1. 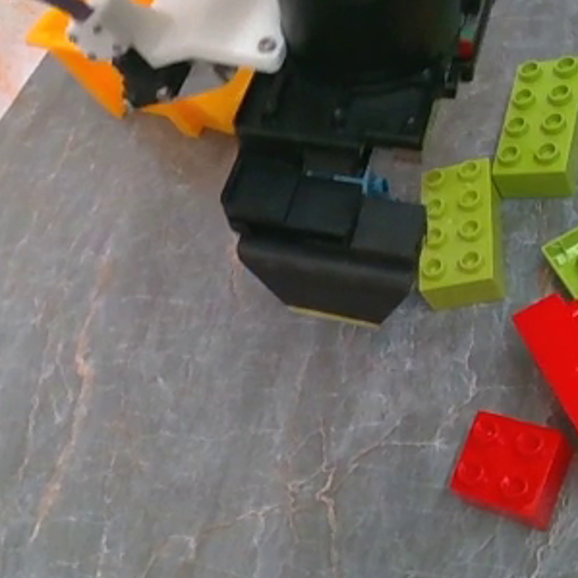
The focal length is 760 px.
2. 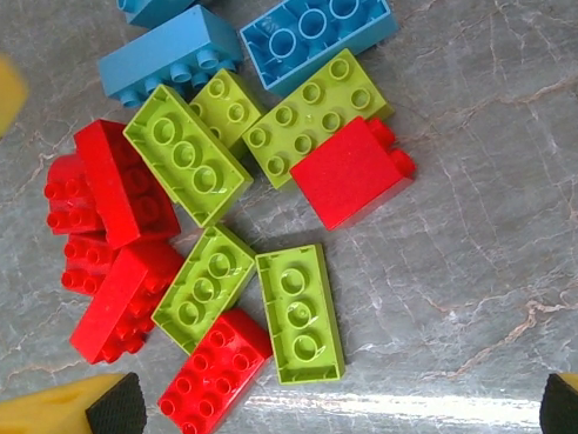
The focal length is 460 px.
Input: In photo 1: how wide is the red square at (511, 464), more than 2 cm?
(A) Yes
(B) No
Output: (A)
